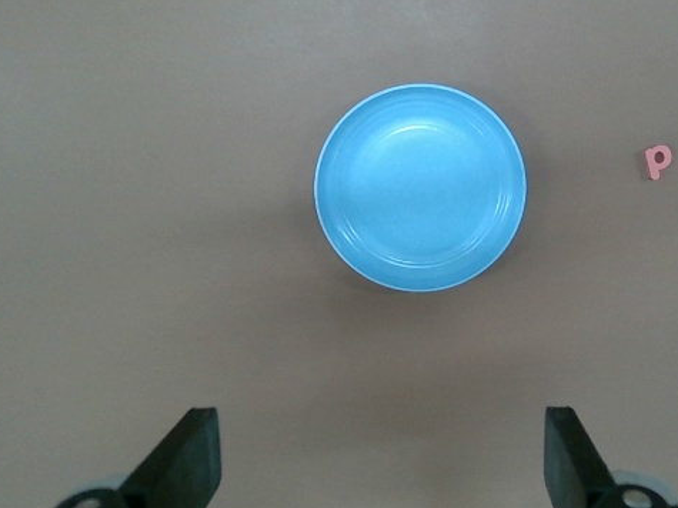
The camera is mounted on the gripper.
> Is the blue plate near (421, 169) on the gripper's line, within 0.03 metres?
No
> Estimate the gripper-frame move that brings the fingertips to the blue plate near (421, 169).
0.013 metres to the right, then 0.069 metres up, then 0.374 metres forward
